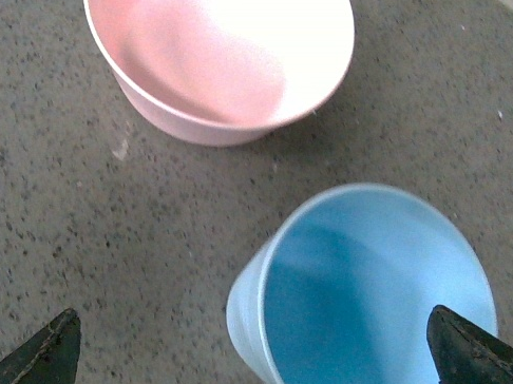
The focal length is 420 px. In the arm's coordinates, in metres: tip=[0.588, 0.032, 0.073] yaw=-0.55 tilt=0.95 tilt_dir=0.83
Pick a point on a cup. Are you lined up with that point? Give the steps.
Cup: pixel (330, 304)
Where the gripper would land if lowered straight down: (179, 354)
Offset right in the picture ~ 0.069 m
Offset up in the picture ~ 0.025 m
Picture right, in the arm's axes = (cos(yaw), sin(yaw)) = (cos(-0.55), sin(-0.55)) = (0.853, -0.523)
Picture up, in the arm's axes = (-sin(yaw), cos(yaw)) = (0.523, 0.853)
Move = offset right * picture right + offset up * picture up = 0.069 * (0.853, -0.523) + 0.025 * (0.523, 0.853) = (0.072, -0.015) m
Goal = tip + move = (0.588, 0.032) + (0.072, -0.015) = (0.660, 0.017) m
Length of the move = sqrt(0.072**2 + (-0.015)**2) = 0.074 m
Lined up (within 0.02 m)? 0.074 >= 0.02, so no
